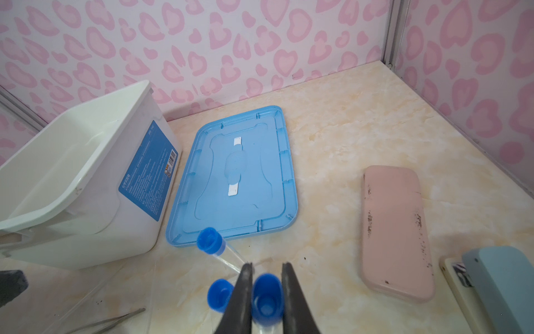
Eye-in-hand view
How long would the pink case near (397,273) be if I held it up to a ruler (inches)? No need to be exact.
~6 inches

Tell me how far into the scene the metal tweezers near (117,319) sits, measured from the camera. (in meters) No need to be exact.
~0.28 meters

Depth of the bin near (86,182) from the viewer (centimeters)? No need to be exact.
~23 centimeters

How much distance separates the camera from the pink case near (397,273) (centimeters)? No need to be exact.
~20 centimeters

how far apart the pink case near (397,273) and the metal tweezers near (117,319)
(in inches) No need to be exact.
~15 inches

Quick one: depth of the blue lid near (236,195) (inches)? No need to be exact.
~14 inches

